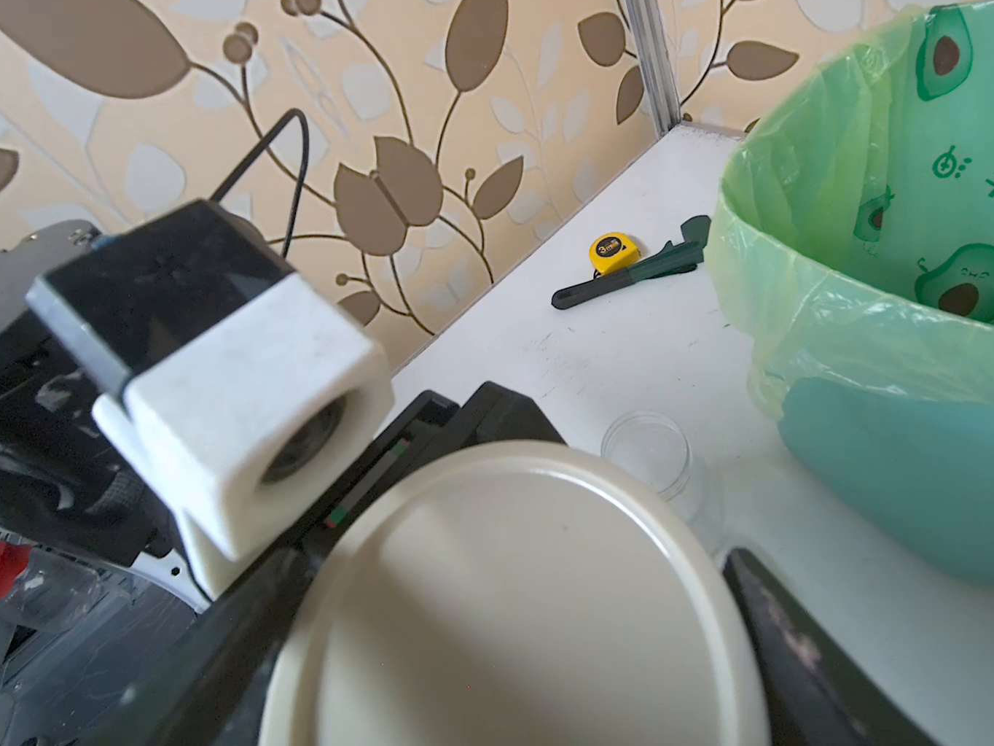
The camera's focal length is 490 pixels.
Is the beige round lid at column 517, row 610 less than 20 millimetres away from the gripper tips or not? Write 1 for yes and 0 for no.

1

